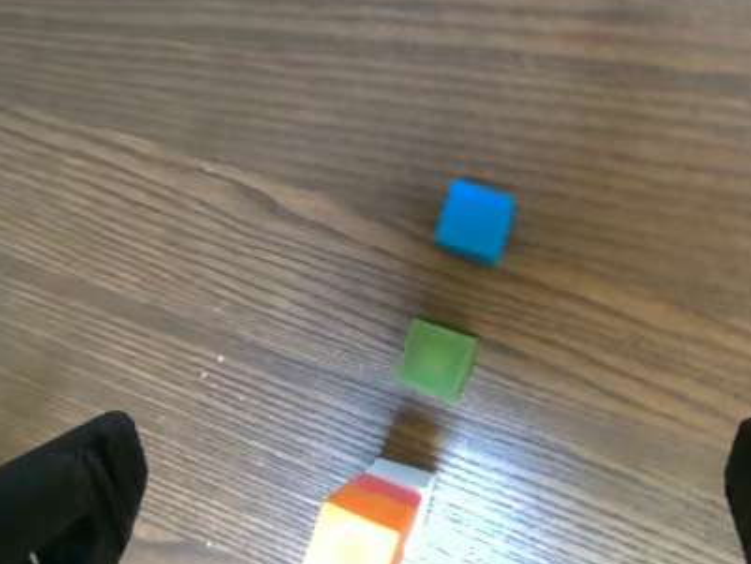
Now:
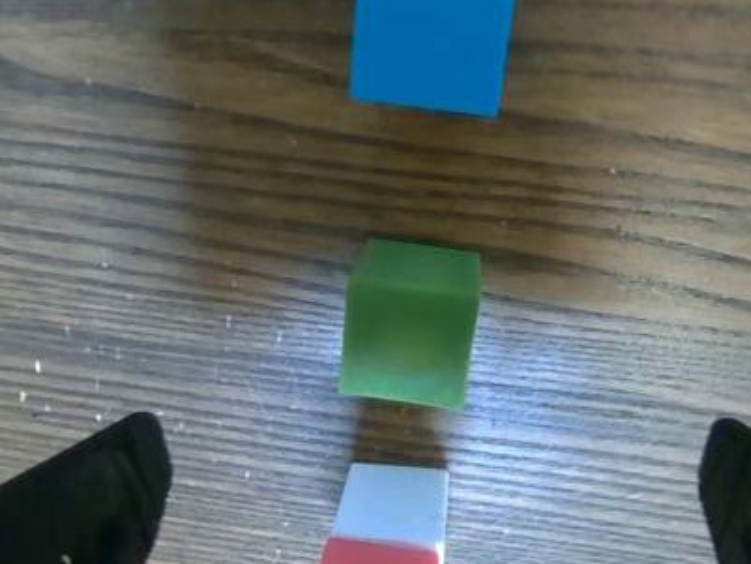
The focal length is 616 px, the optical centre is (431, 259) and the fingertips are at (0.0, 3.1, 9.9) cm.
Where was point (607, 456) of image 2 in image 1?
[533, 482]
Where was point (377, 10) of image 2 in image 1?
[453, 211]
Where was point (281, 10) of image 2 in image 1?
[409, 205]
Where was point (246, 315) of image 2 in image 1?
[346, 351]
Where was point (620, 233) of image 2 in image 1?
[554, 342]
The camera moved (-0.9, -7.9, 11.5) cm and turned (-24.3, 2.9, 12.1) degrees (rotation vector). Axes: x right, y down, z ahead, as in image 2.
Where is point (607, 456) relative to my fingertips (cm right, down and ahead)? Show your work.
In image 1: (533, 482)
Lens distortion: small
Without the rotation = (533, 482) rotated by (24.3, -2.9, -12.1) degrees = (512, 191)
Shift in y = 191 - 456 = -265 px
Pixels from centre = 191 - 259 = -68 px
Depth = (focal length * move down - pixels from centre * move ahead) / shift = (616 * (-7.9) - (-68) * 11.5) / (-265) = (-4866.4 - (-782)) / (-265) = -4084.4 / (-265) = 15.4 cm
Right of the camera = (x - centre x) * depth / focal length = (607 - 431) * 15.4 / 616 = 4.4 cm
Down from the camera = (y - centre y) * depth / focal length = (456 - 259) * 15.4 / 616 = 4.9 cm
From the fingertips = (right, down, depth) - fingertips = (4.4, 4.9, 15.4) - (0.0, 3.1, 9.9) = (4.4, 1.8, 5.5) cm
Between the fingers? no
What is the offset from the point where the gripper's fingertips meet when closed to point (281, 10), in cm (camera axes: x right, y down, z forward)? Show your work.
In image 1: (409, 205)
Lens distortion: small
Without the rotation = (409, 205) rotated by (24.3, -2.9, -12.1) degrees = (329, -75)
Shift in y = -75 - 10 = -85 px
Pixels from centre = -75 - 259 = -334 px
Depth = (focal length * move down - pixels from centre * move ahead) / shift = (616 * (-7.9) - (-334) * 11.5) / (-85) = (-4866.4 - (-3841)) / (-85) = -1025.4 / (-85) = 12.1 cm
Right of the camera = (x - centre x) * depth / focal length = (281 - 431) * 12.1 / 616 = -2.9 cm
Down from the camera = (y - centre y) * depth / focal length = (10 - 259) * 12.1 / 616 = -4.9 cm
From the fingertips = (right, down, depth) - fingertips = (-2.9, -4.9, 12.1) - (0.0, 3.1, 9.9) = (-2.9, -8.0, 2.2) cm
Between the fingers? no
